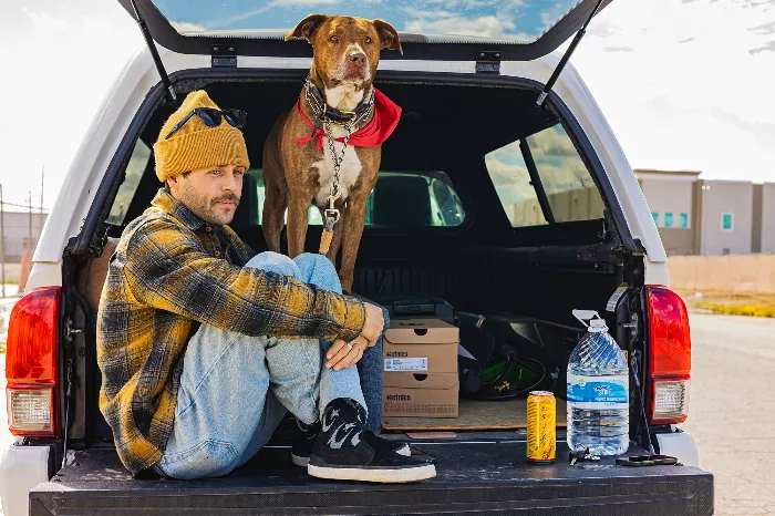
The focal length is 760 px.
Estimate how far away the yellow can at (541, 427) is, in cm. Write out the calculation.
Edges: (541, 391), (541, 462)
Real span ~ 22.1 cm
Span in pixels = 462 - 391 = 71 px
Depth = focal length * real span / span in pixels = 760 * 22.1 / 71 = 236.6 cm
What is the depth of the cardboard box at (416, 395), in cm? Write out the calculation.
Edges: (383, 394), (458, 396)
Real span ~ 31.3 cm
Span in pixels = sqrt((458 - 383)**2 + (396 - 394)**2) = 75 px
Depth = focal length * real span / span in pixels = 760 * 31.3 / 75 = 317.2 cm
